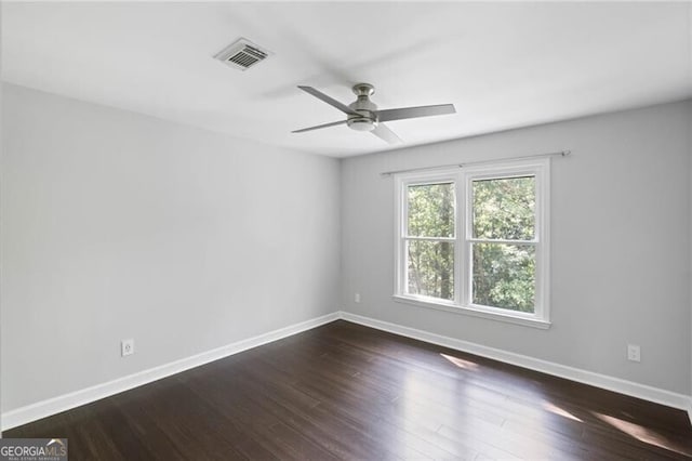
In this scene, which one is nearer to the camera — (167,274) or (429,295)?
(167,274)

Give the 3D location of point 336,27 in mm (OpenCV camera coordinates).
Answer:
(-47, -1035, 1616)

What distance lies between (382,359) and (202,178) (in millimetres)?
2721

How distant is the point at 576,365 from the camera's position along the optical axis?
2.98 metres

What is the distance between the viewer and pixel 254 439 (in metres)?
2.14

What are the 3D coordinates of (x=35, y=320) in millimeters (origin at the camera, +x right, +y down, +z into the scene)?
(-2323, 675, 2365)

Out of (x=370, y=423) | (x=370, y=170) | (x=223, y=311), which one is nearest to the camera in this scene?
(x=370, y=423)

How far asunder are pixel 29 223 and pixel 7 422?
141 cm

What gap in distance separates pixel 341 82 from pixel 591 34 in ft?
4.74

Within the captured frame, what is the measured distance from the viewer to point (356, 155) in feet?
15.2

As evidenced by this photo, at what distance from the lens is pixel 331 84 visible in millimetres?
2273

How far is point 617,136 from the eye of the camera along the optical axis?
278cm

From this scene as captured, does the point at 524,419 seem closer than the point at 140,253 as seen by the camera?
Yes

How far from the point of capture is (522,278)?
3.36 meters

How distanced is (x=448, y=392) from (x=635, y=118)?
2.84m

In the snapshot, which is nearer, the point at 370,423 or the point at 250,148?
the point at 370,423

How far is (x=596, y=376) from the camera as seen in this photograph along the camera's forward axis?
113 inches

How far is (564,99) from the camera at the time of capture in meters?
2.52

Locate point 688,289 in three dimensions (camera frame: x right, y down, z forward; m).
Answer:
(2.72, 0.47, 2.51)

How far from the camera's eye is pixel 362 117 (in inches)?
86.7

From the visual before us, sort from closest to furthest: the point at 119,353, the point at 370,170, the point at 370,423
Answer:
the point at 370,423, the point at 119,353, the point at 370,170

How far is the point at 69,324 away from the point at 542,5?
373 centimetres

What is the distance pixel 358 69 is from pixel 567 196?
238cm
